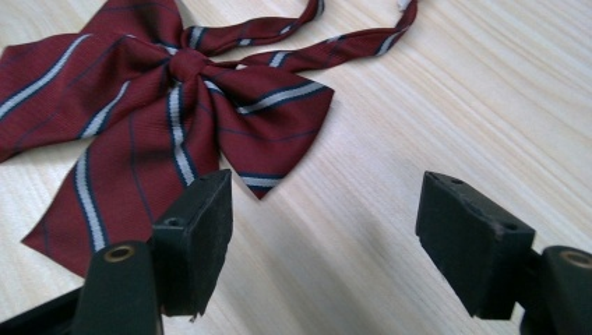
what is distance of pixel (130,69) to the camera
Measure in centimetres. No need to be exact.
Around 14 cm.
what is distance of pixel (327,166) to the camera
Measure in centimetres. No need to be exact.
14 cm or so.
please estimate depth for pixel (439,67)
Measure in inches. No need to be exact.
I'd estimate 6 in.
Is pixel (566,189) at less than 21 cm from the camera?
Yes.
